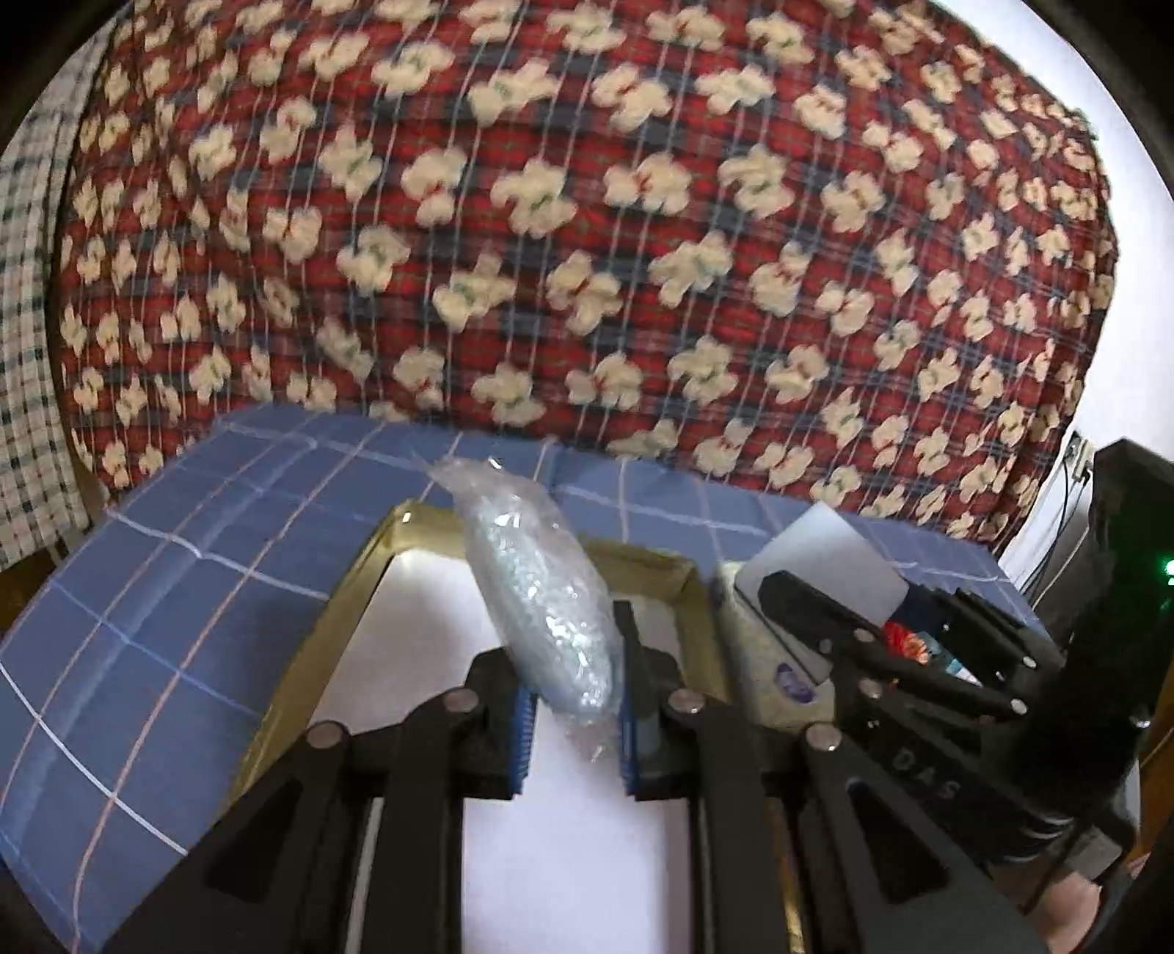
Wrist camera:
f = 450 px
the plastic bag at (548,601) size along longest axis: 2.4 in
